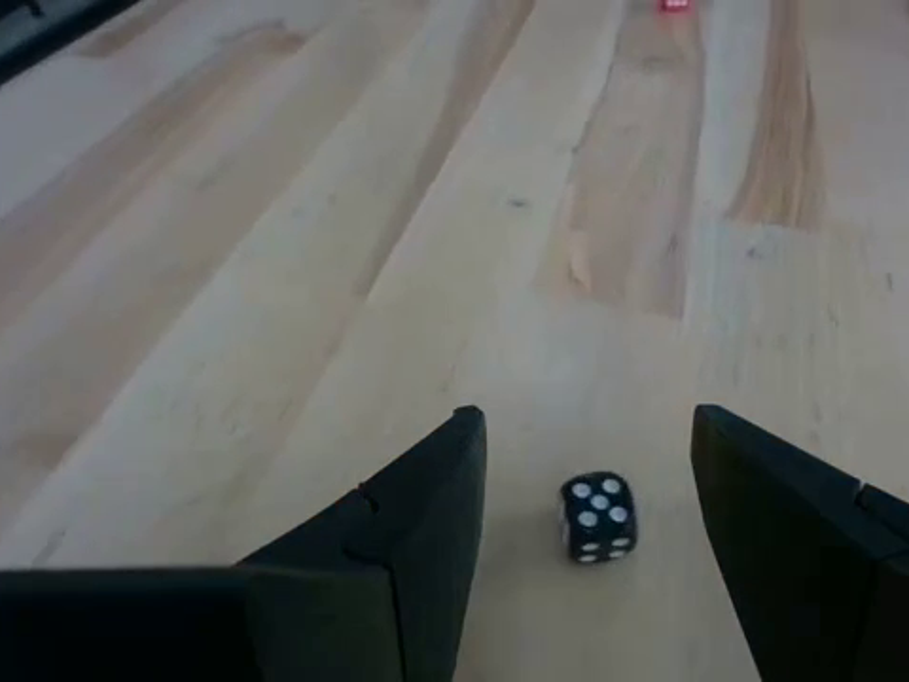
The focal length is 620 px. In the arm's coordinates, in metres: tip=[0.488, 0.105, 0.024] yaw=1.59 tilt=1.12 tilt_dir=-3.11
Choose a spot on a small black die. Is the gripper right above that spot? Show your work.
Small black die: pixel (597, 516)
Going straight down, the gripper lands at: (599, 493)
Offset right in the picture ~ 0.000 m
Offset up in the picture ~ -0.004 m
Picture right, in the arm's axes = (cos(yaw), sin(yaw)) = (cos(1.59), sin(1.59)) = (-0.019, 1.000)
Picture up, in the arm's axes = (-sin(yaw), cos(yaw)) = (-1.000, -0.019)
Move = offset right * picture right + offset up * picture up = 0.000 * (-0.019, 1.000) + (-0.004) * (-1.000, -0.019) = (0.004, 0.000) m
Goal = tip + move = (0.488, 0.105) + (0.004, 0.000) = (0.492, 0.105) m
Distance to move = sqrt(0.004**2 + 0.000**2) = 0.004 m
Lined up (within 0.02 m)? 0.004 < 0.02, so yes
